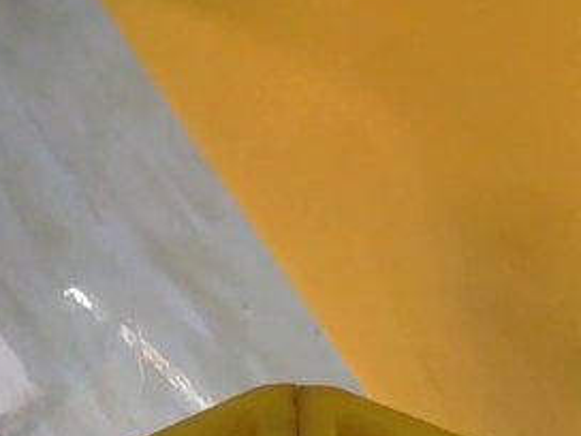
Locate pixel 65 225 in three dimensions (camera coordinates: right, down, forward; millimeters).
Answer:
(-50, 1, 187)

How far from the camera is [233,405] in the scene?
8.7 centimetres

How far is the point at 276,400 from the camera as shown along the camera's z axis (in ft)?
0.287

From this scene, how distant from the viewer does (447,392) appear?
0.403ft

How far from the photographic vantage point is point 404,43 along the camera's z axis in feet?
0.340

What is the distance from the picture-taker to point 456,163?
0.347 feet

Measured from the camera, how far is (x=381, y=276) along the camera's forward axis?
4.85 inches

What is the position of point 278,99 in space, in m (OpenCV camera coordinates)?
(-0.002, -0.018, 0.124)

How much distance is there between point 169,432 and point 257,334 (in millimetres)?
69

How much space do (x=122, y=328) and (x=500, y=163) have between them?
10.9 cm

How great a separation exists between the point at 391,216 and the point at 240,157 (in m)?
0.030

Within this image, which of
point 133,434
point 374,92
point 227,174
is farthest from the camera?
point 133,434

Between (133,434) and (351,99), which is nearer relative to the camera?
(351,99)

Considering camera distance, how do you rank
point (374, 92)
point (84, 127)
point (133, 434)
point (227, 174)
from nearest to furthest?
point (374, 92), point (227, 174), point (84, 127), point (133, 434)

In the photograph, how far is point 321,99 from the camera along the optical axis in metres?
0.118

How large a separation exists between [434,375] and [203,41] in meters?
0.061

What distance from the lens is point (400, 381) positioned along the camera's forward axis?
0.423ft

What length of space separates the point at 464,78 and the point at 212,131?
0.051m

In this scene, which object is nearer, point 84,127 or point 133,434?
point 84,127

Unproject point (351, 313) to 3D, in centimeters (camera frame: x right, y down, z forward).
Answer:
(0.9, 1.4, 13.1)

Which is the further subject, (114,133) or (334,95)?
(114,133)

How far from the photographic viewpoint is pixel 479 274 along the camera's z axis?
11.0 cm

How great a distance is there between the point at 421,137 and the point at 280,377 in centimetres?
6.0
